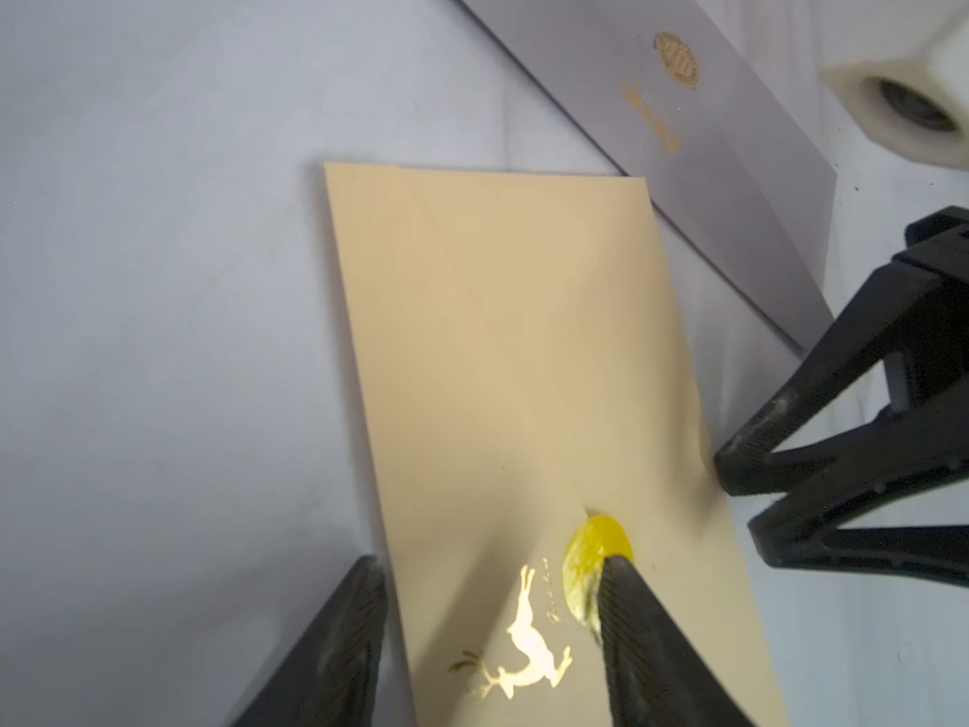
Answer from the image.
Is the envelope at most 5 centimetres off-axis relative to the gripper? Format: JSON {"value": true}
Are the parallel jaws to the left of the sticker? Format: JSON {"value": true}
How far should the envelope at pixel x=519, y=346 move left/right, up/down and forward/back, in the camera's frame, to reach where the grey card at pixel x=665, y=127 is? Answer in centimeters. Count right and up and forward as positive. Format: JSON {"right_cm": 6.0, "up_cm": 7.6, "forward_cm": 5.7}
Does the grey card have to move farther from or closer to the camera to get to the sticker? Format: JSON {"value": "closer"}
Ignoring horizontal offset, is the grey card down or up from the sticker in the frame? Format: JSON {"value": "up"}
